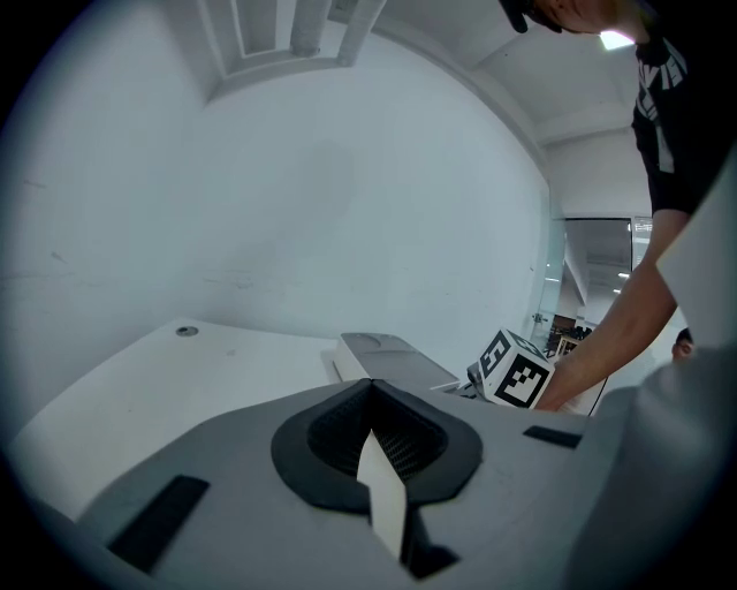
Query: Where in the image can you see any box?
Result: 387,352
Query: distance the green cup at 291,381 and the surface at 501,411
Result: not in the image
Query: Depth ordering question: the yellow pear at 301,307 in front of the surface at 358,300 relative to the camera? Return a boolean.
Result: not in view
